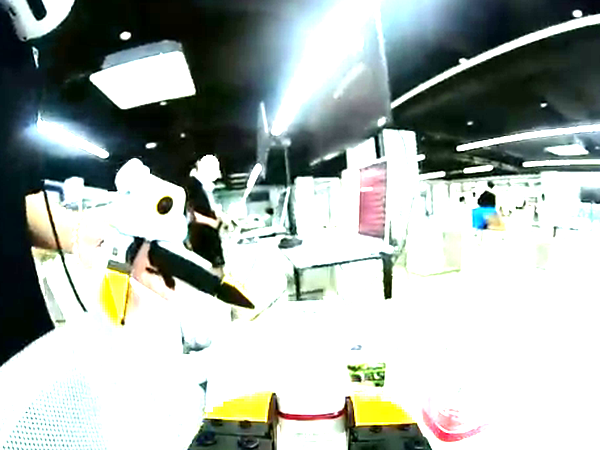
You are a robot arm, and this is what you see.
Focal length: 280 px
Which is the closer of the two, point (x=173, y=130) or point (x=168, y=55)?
point (x=168, y=55)

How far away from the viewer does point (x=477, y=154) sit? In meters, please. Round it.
5.3

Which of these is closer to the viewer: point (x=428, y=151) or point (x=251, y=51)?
point (x=251, y=51)

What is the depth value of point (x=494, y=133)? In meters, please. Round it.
4.4

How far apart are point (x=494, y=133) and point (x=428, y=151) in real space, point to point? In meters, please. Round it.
1.6

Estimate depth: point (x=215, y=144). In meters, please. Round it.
5.1

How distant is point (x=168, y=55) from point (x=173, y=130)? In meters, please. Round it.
2.5

